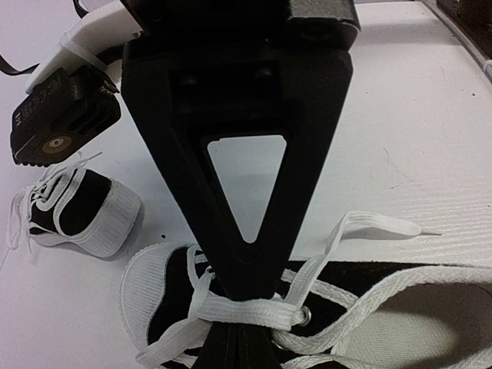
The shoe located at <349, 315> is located 4.2 centimetres from the end effector's fingertips.
